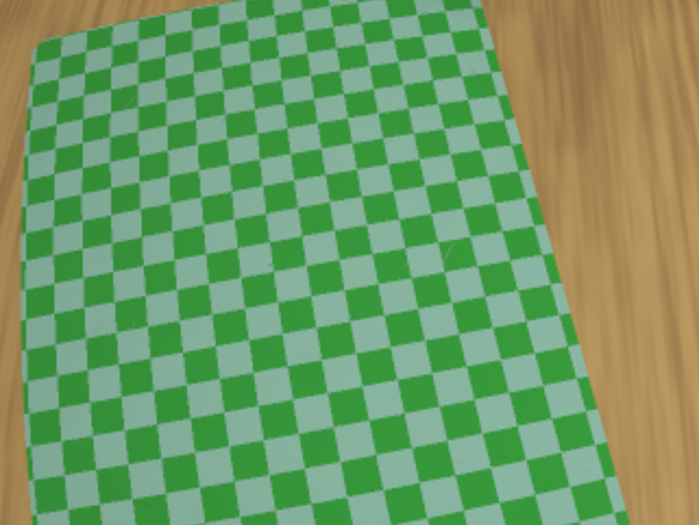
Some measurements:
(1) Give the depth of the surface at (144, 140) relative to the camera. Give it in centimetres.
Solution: approx. 38.0cm
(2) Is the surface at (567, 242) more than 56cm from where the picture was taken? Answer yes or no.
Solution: no
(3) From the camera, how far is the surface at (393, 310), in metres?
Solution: approx. 0.337m
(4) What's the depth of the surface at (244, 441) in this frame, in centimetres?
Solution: approx. 31.9cm
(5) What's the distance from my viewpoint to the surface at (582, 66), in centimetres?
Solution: approx. 38.3cm
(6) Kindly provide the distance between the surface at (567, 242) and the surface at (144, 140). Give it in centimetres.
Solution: approx. 18.8cm
